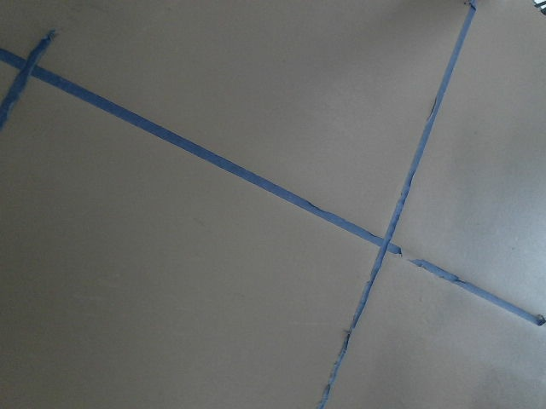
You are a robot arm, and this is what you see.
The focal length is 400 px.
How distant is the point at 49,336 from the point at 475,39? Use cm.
58.8
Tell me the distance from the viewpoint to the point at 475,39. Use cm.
51.3
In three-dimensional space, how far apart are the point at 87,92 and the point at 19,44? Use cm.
6.3
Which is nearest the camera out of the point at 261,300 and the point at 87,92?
point at 87,92
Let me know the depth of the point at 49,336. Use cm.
34.1
